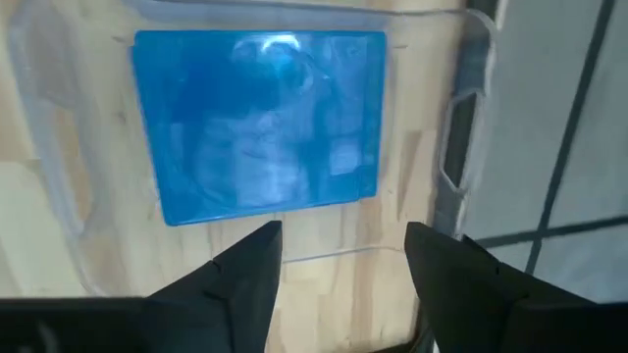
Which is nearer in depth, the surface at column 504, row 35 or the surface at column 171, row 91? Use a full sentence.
In this photo, of the surface at column 504, row 35 and the surface at column 171, row 91, the one closer to the camera is the surface at column 171, row 91.
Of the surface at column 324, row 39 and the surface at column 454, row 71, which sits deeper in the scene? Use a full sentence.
Checking the surface at column 324, row 39 against the surface at column 454, row 71, the farther from the camera turns out to be the surface at column 454, row 71.
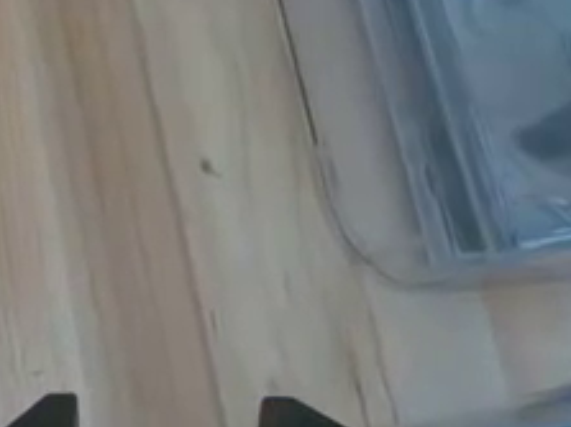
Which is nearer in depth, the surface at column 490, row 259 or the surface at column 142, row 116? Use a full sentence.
In this photo, of the surface at column 490, row 259 and the surface at column 142, row 116, the one closer to the camera is the surface at column 142, row 116.
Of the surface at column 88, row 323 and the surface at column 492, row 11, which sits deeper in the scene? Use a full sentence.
Checking the surface at column 88, row 323 against the surface at column 492, row 11, the farther from the camera turns out to be the surface at column 492, row 11.
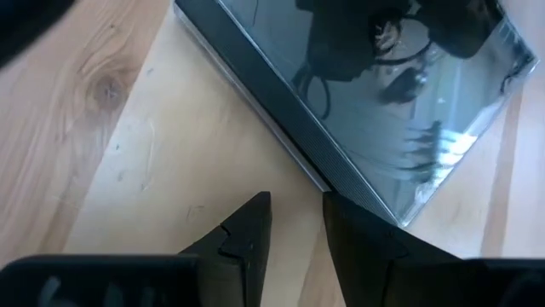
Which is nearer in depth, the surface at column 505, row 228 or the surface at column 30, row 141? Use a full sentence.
In this photo, of the surface at column 505, row 228 and the surface at column 30, row 141, the one closer to the camera is the surface at column 30, row 141.
